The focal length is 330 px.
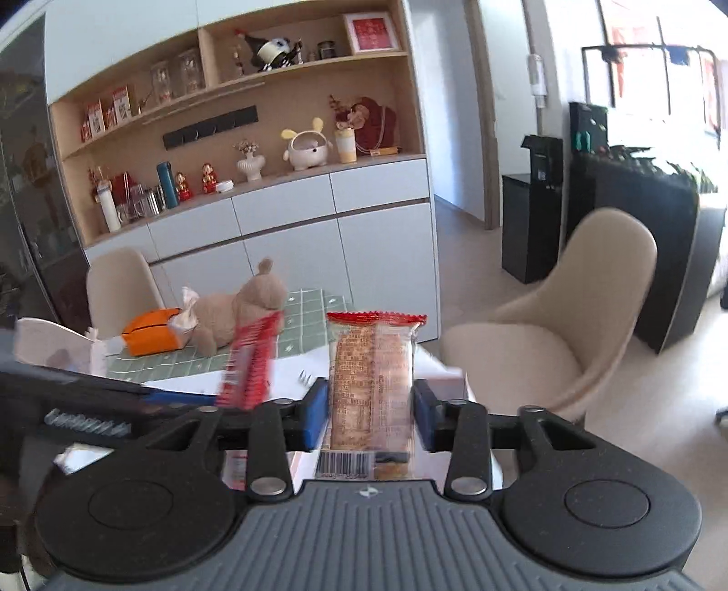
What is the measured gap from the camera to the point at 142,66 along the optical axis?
1055 millimetres

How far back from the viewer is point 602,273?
2.494ft

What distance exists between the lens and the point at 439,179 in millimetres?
3311

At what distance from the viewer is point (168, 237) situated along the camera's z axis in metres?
1.29

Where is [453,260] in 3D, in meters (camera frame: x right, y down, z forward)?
(0.676, -0.357, 2.617)

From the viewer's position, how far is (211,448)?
0.07 m

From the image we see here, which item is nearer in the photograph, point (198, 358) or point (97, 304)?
point (198, 358)

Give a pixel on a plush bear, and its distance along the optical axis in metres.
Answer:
[245, 309], 0.638 metres

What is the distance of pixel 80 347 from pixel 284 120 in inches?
50.62

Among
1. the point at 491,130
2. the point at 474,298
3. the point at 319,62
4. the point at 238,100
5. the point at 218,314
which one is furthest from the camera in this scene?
the point at 491,130

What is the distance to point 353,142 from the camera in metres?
1.34

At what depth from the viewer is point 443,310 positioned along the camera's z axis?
6.745 ft

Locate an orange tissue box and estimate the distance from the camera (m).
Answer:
[152,336], 0.638 m

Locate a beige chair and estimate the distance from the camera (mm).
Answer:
(568, 327), 933 mm

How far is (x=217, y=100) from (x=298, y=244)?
83.4 cm

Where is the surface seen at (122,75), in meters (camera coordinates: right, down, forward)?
(-1.192, -1.123, 1.029)

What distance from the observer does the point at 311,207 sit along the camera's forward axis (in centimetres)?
136.3

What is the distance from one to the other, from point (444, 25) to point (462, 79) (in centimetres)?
57.0

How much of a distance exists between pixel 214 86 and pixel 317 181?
62.6 centimetres

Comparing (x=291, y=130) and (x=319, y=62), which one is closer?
(x=319, y=62)
